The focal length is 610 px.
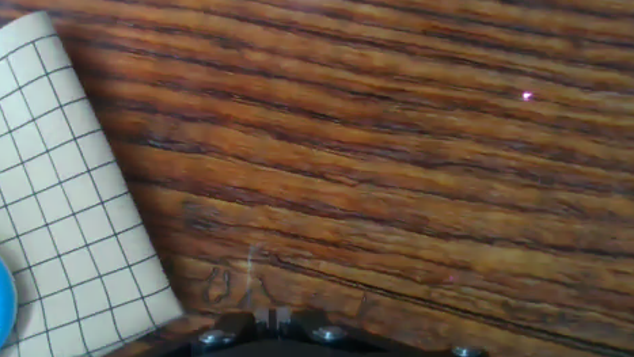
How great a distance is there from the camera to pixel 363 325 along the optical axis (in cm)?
42.1

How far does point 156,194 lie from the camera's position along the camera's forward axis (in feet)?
1.37

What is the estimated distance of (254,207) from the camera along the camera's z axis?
1.376 ft

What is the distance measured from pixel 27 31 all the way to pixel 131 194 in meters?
0.12

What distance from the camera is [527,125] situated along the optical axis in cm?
42.1

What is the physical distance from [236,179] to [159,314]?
0.10m

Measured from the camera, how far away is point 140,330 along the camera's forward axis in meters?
0.40

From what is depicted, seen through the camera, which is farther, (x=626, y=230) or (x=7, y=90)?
(x=626, y=230)

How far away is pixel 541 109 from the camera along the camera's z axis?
42.1 centimetres

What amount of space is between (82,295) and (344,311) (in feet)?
0.57

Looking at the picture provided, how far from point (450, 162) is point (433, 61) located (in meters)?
0.07

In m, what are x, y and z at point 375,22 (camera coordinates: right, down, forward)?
(0.040, -0.107, 0.418)

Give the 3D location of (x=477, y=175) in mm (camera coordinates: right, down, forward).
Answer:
(108, -2, 421)

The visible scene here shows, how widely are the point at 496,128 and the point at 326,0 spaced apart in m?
0.14

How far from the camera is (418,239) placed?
422 millimetres

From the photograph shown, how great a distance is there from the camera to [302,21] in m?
0.42

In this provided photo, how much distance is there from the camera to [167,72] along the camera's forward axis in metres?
0.42

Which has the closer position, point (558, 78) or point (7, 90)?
point (7, 90)

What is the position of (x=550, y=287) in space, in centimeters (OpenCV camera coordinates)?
(15.5, 7.2, 42.4)

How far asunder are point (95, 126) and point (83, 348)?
14.7cm
